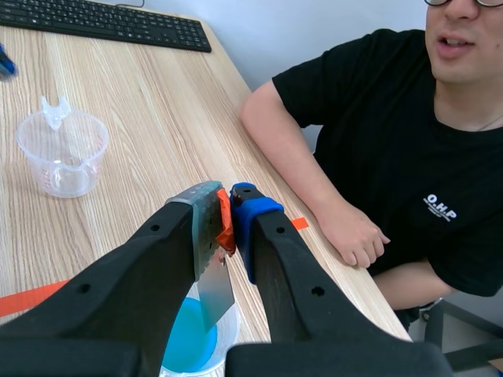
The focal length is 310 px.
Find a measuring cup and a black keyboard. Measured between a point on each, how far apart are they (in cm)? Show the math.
Measuring cup: pixel (53, 131), depth ≈ 39.4 cm
Black keyboard: pixel (75, 17), depth ≈ 61.6 cm
Difference across the image ≈ 29.2 cm
Depth difference = 61.6 - 39.4 = 22.2 cm
Distance = √(difference across the image² + depth difference²) = √(29.2² + 22.2²) = 36.7 cm
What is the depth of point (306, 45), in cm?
81.9
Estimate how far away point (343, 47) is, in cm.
56.8
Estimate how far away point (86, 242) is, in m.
0.382
